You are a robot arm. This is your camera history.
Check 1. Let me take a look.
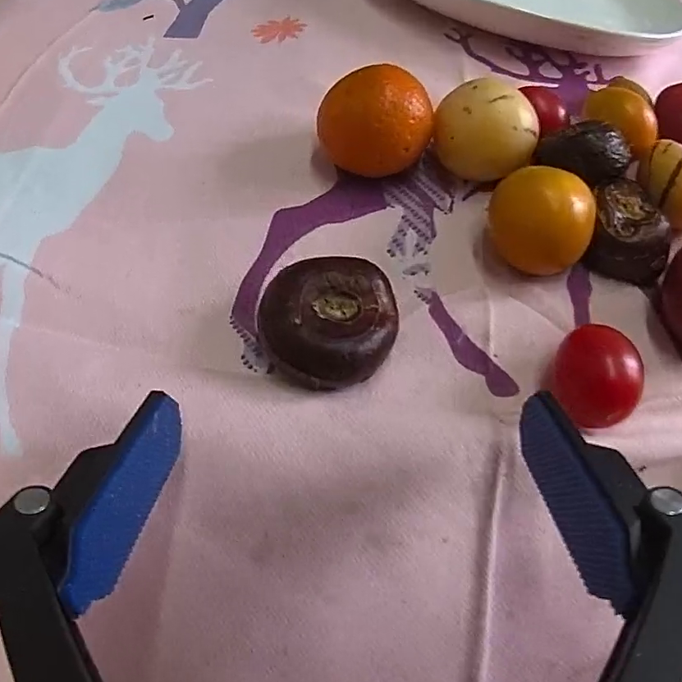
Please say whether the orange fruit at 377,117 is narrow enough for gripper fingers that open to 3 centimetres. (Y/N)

N

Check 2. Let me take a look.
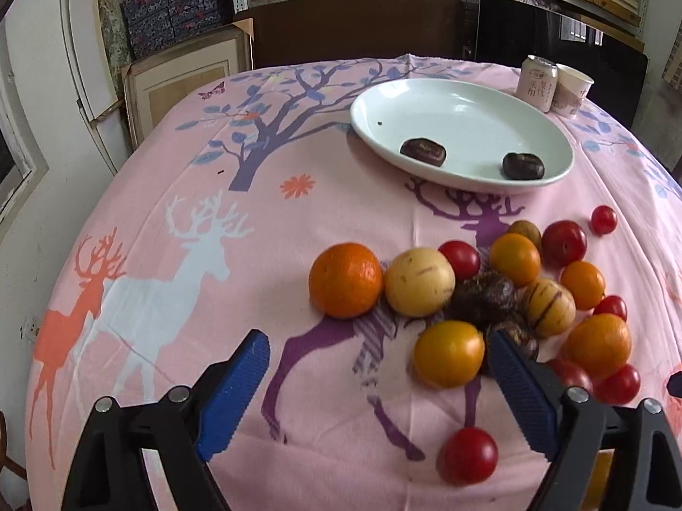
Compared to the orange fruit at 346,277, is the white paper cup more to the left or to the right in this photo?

right

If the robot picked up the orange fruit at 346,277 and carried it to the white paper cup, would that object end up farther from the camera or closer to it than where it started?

farther

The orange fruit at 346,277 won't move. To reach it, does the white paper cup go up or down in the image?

down

